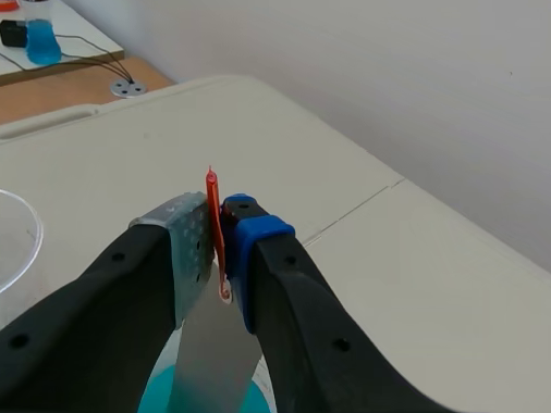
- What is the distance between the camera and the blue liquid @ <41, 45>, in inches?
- 35.1 in.
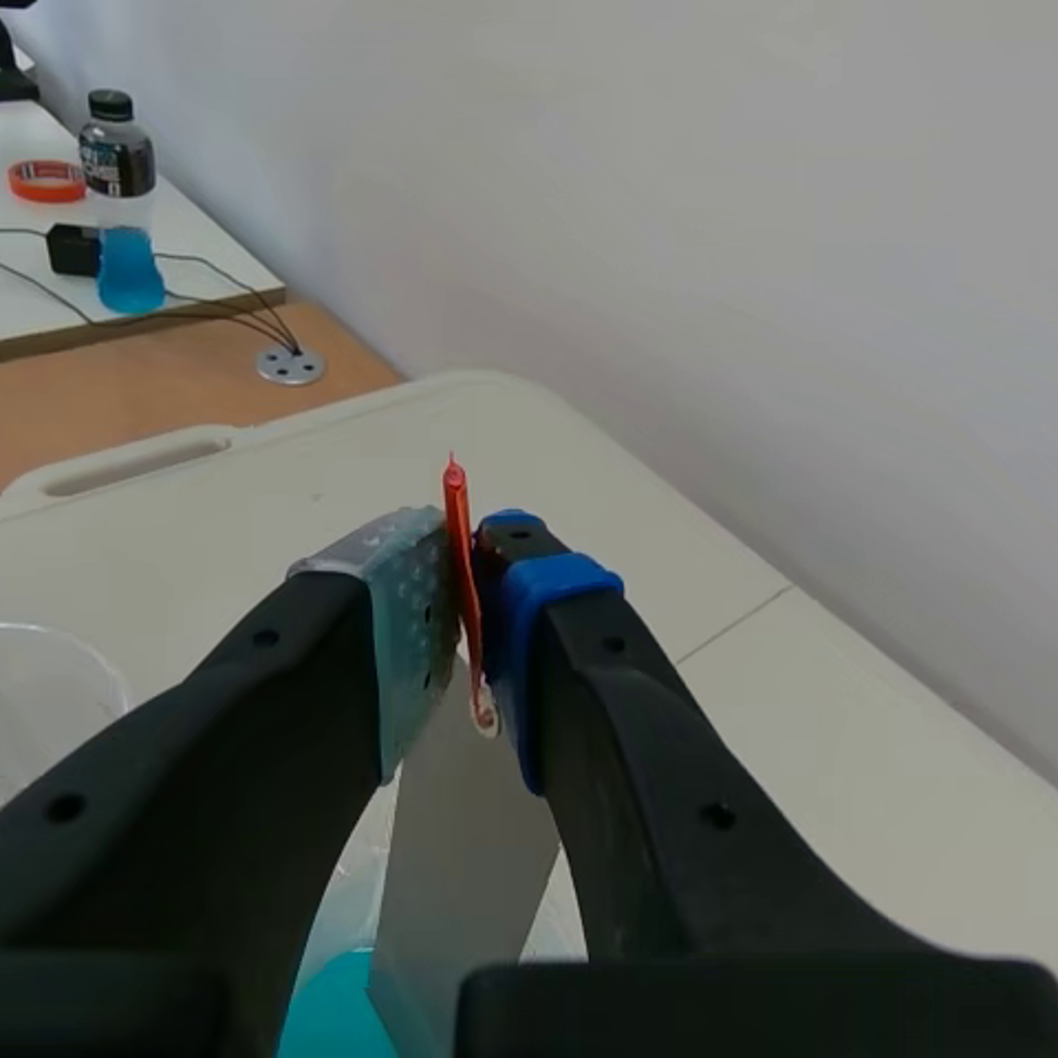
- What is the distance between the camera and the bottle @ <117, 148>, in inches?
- 32.9 in.
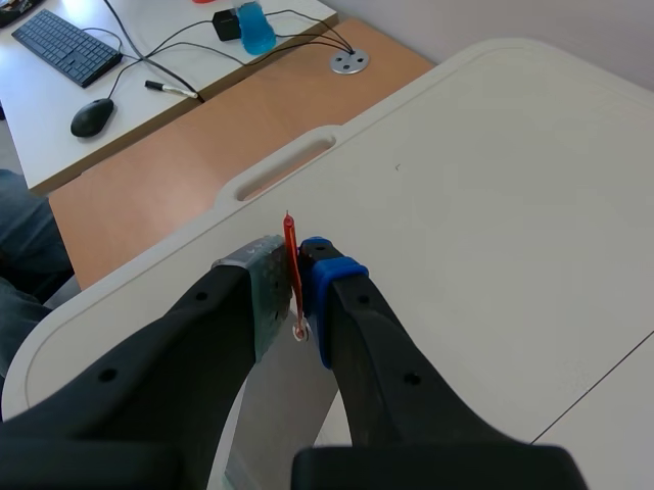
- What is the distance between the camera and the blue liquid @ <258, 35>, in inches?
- 31.3 in.
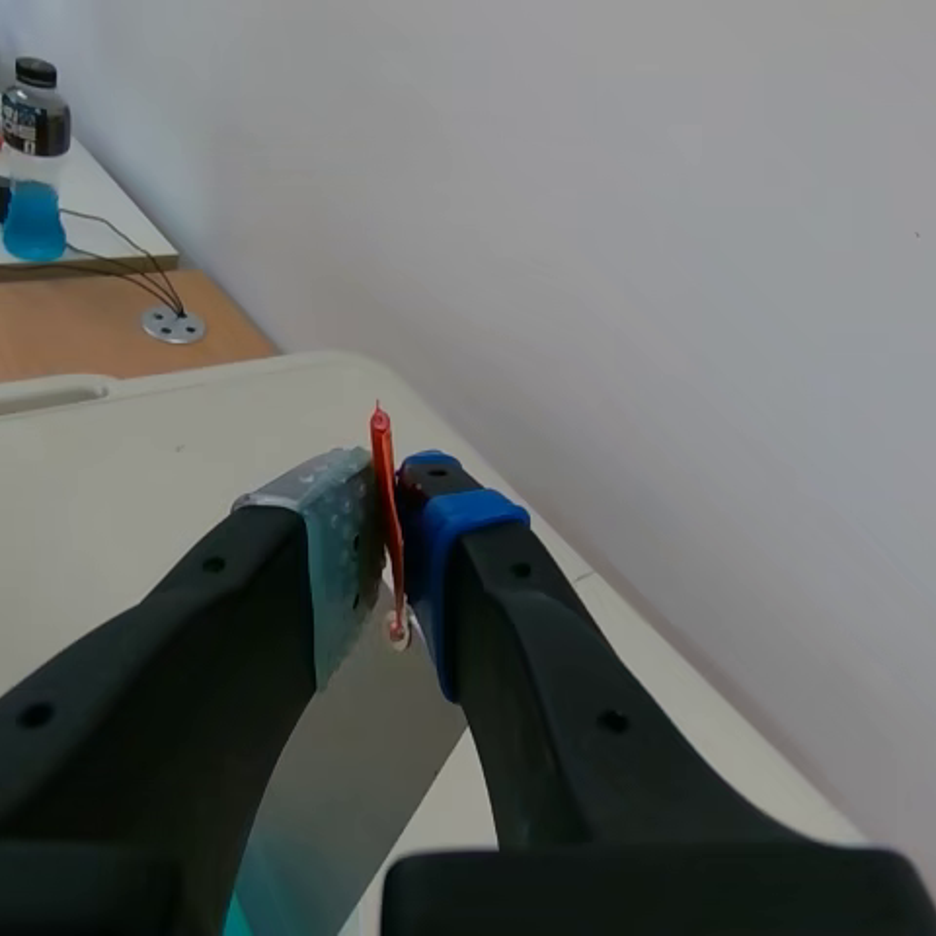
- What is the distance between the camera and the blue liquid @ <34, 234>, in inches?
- 36.0 in.
